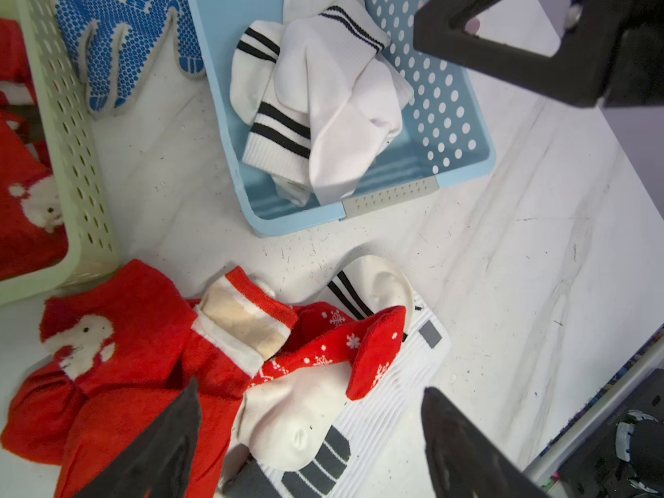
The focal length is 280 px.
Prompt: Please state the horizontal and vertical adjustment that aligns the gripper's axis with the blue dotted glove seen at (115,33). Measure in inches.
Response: 6.8 in left / 5.2 in up

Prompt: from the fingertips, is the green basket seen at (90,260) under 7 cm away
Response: nope

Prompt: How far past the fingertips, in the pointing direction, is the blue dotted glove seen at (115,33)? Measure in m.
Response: approx. 0.231 m

